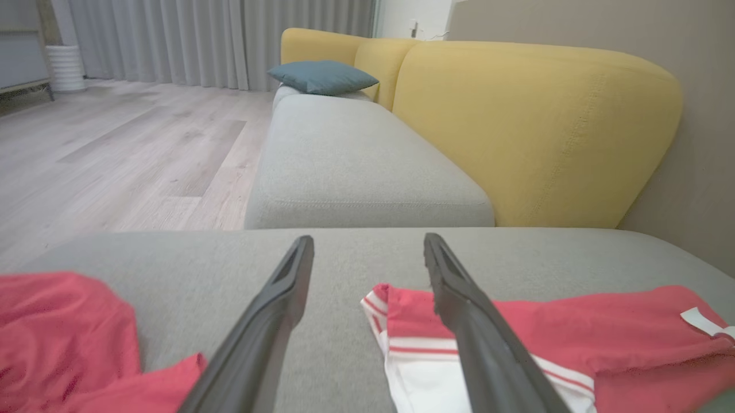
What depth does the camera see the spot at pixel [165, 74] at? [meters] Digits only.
2.955
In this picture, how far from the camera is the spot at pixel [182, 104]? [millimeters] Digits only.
2321
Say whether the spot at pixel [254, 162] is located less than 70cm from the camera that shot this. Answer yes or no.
no
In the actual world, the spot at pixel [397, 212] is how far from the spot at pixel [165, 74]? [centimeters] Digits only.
362.6
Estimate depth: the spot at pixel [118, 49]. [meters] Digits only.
2.742
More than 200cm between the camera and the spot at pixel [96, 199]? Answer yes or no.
no
